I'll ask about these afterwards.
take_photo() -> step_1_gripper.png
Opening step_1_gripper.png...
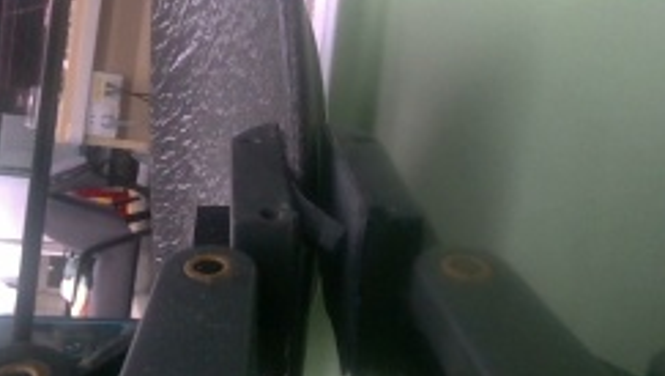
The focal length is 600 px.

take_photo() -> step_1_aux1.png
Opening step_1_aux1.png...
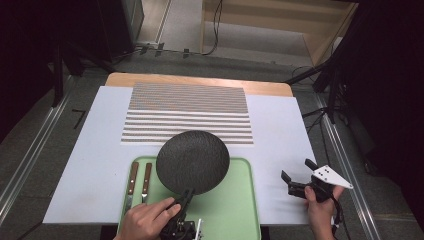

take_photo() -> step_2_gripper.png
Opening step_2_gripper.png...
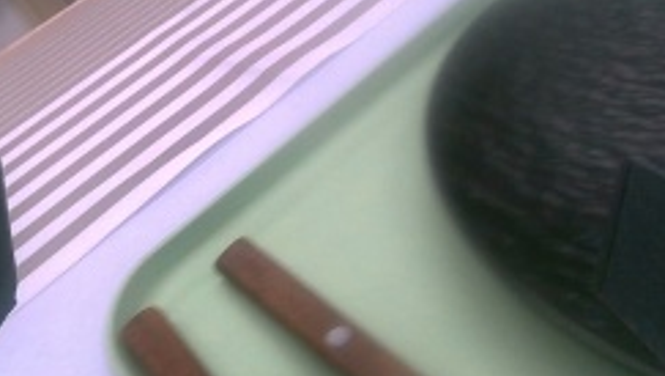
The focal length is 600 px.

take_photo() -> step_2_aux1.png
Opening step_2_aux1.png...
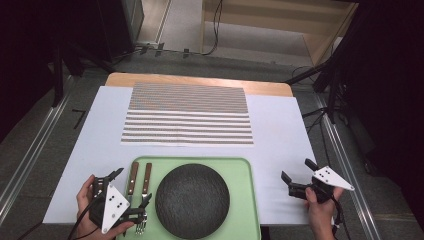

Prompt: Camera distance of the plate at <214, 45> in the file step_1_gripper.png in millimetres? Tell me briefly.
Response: Estimated at 174 millimeters.

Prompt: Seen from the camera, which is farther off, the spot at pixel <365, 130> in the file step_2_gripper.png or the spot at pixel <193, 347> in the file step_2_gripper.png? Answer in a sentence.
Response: The spot at pixel <365, 130> in the file step_2_gripper.png is deeper.

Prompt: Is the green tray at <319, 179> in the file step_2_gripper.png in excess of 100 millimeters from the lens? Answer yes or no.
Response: yes

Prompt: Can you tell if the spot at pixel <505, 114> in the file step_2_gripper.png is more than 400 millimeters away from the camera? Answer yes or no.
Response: no

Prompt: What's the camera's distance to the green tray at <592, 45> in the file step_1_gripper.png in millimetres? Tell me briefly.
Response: 156 millimeters from the camera.

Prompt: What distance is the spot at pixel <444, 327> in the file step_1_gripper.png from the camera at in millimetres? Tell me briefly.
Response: Close to 67 millimeters.

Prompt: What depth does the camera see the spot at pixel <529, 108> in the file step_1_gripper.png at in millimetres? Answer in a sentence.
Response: The camera is 171 millimeters from the spot at pixel <529, 108> in the file step_1_gripper.png.

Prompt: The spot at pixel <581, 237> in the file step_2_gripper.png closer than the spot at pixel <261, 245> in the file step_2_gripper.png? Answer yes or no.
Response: yes

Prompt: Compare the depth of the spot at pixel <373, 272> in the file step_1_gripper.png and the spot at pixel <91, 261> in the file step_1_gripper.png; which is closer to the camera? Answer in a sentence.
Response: Pretty sure it's the spot at pixel <373, 272> in the file step_1_gripper.png.

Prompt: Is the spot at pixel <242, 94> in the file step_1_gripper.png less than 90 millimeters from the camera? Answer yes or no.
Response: no

